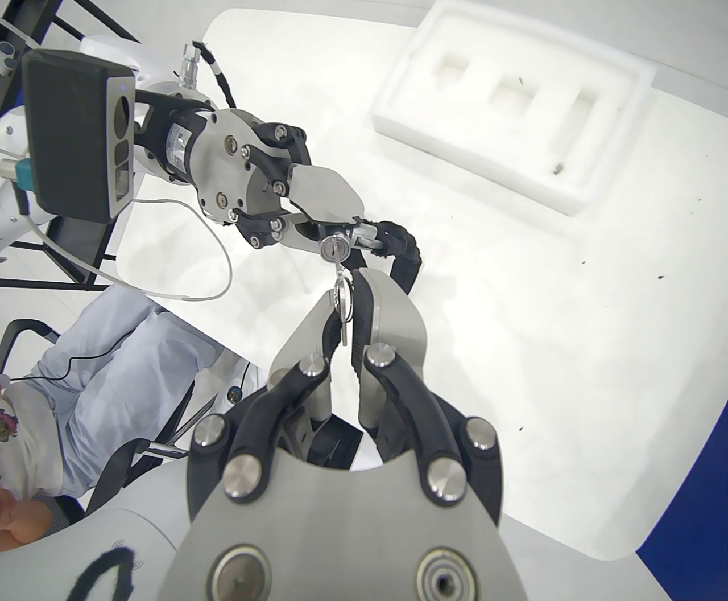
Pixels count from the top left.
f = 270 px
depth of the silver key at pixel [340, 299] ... 11.8 centimeters
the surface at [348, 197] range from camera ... 17.4 centimeters
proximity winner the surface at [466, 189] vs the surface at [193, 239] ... the surface at [466, 189]
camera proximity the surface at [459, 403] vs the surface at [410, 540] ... the surface at [410, 540]
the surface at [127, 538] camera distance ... 25.5 centimeters
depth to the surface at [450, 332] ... 37.9 centimeters
